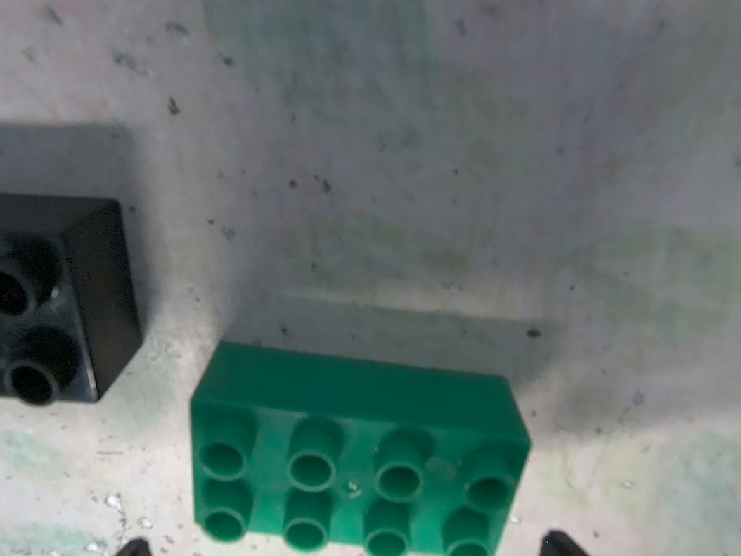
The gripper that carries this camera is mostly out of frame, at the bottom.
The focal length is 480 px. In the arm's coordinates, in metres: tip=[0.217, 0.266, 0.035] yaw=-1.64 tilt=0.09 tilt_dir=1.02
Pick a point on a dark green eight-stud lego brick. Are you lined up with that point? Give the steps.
Dark green eight-stud lego brick: pixel (356, 460)
Going straight down, the gripper lands at: (340, 536)
Offset right in the image ≈ 0.003 m
Offset up in the image ≈ 0.018 m
Image right, in the arm's axes = (cos(yaw), sin(yaw)) = (cos(-1.64), sin(-1.64)) = (-0.069, -0.998)
Image up, in the arm's axes = (-sin(yaw), cos(yaw)) = (0.998, -0.069)
Move = offset right × image right + offset up × image up = 0.003 × (-0.069, -0.998) + 0.018 × (0.998, -0.069) = (0.018, -0.004) m
Target = tip + move = (0.217, 0.266) + (0.018, -0.004) = (0.235, 0.262) m
Distance to move = √(0.018² + (-0.004)²) = 0.018 m
Lined up (within 0.02 m)? 0.018 < 0.02, so yes
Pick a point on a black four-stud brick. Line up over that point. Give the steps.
Black four-stud brick: pixel (4, 297)
Going straight down, the gripper lands at: (340, 536)
Offset right in the image ≈ -0.058 m
Offset up in the image ≈ 0.050 m
Image right, in the arm's axes = (cos(yaw), sin(yaw)) = (cos(-1.64), sin(-1.64)) = (-0.069, -0.998)
Image up, in the arm's axes = (-sin(yaw), cos(yaw)) = (0.998, -0.069)
Move = offset right × image right + offset up × image up = -0.058 × (-0.069, -0.998) + 0.050 × (0.998, -0.069) = (0.054, 0.054) m
Target = tip + move = (0.217, 0.266) + (0.054, 0.054) = (0.271, 0.320) m
Distance to move = √(0.054² + 0.054²) = 0.076 m
Lined up before moving (within 0.02 m)? 0.076 ≥ 0.02, so no
